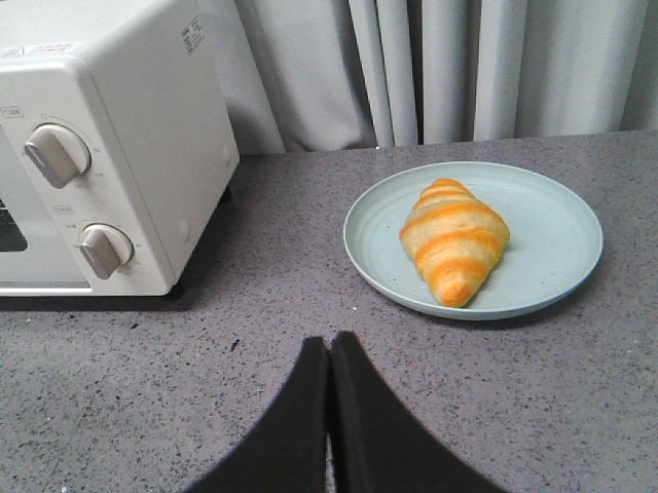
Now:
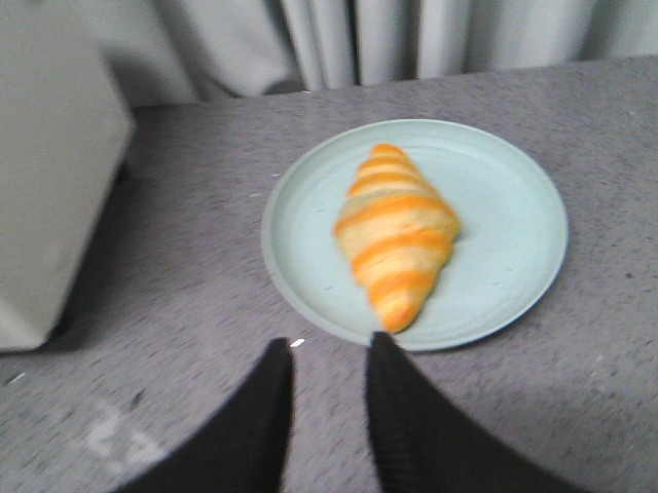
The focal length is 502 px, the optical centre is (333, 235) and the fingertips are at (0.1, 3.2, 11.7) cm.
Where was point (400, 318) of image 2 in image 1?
[457, 294]
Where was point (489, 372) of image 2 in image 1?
[535, 345]
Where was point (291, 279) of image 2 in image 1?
[364, 269]
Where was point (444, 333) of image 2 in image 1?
[495, 311]
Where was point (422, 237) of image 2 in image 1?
[476, 235]
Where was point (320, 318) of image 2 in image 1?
[389, 291]
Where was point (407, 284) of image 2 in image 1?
[463, 268]
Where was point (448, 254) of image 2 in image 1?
[499, 257]
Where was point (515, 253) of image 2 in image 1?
[558, 263]
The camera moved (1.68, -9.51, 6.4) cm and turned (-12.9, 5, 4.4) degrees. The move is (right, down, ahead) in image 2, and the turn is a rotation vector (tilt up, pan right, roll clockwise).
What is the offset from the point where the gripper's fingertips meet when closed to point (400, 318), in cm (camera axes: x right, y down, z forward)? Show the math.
In image 1: (457, 294)
Lens distortion: small
Without the rotation = (457, 294) rotated by (12.9, -5, -4.4) degrees = (411, 173)
Disparity in y = 173 − 318 = -145 px
Pixels from centre = 173 − 235 = -62 px
Depth = (focal length × move down − pixels from centre × move ahead) ÷ disparity = (502 × (-9.51) − (-62) × 6.4) ÷ (-145) = (-4774.02 − (-396.8)) ÷ (-145) = -4377.22 ÷ (-145) = 30.2 cm
Right of the camera = (x − centre x) × depth ÷ focal length = (400 − 333) × 30.2 ÷ 502 = 4.0 cm
Down from the camera = (y − centre y) × depth ÷ focal length = (318 − 235) × 30.2 ÷ 502 = 5.0 cm
From the fingertips = (right, down, depth) − fingertips = (4.0, 5.0, 30.2) − (0.1, 3.2, 11.7) = (3.9, 1.8, 18.5) cm
Between the fingers? no
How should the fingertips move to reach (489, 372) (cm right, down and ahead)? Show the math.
In image 1: (535, 345)
Lens distortion: small
Without the rotation = (535, 345) rotated by (12.9, -5, -4.4) degrees = (485, 215)
Disparity in y = 215 − 372 = -157 px
Pixels from centre = 215 − 235 = -20 px
Depth = (focal length × move down − pixels from centre × move ahead) ÷ disparity = (502 × (-9.51) − (-20) × 6.4) ÷ (-157) = (-4774.02 − (-128)) ÷ (-157) = -4646.02 ÷ (-157) = 29.6 cm
Right of the camera = (x − centre x) × depth ÷ focal length = (489 − 333) × 29.6 ÷ 502 = 9.2 cm
Down from the camera = (y − centre y) × depth ÷ focal length = (372 − 235) × 29.6 ÷ 502 = 8.1 cm
From the fingertips = (right, down, depth) − fingertips = (9.2, 8.1, 29.6) − (0.1, 3.2, 11.7) = (9.1, 4.9, 17.9) cm
Between the fingers? no
